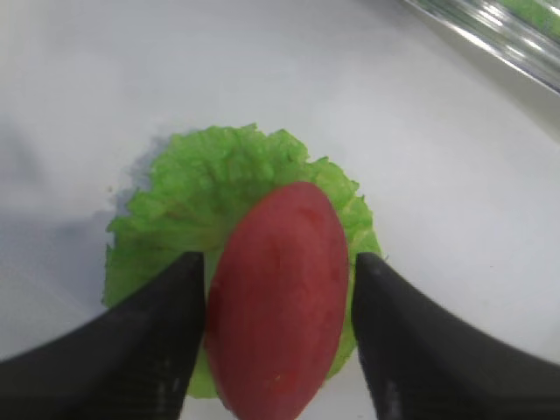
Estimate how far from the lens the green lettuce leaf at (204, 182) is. 18.1 centimetres
